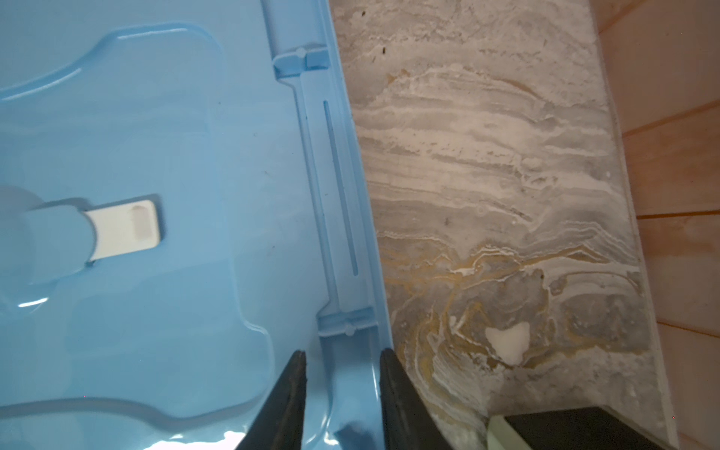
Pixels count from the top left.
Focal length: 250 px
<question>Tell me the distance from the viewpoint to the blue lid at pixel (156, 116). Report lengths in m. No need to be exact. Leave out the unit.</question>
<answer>0.11</answer>
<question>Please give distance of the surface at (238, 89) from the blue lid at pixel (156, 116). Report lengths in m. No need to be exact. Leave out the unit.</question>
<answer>0.04</answer>
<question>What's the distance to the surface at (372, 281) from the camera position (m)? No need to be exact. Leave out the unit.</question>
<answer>0.10</answer>
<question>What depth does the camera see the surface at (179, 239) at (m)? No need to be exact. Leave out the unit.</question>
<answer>0.11</answer>
